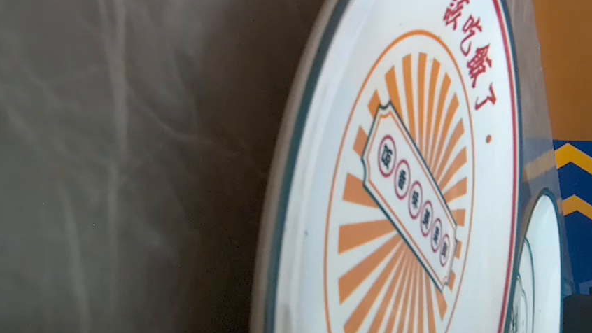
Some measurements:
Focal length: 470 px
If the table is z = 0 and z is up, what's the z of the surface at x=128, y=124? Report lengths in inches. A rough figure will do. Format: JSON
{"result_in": 0}
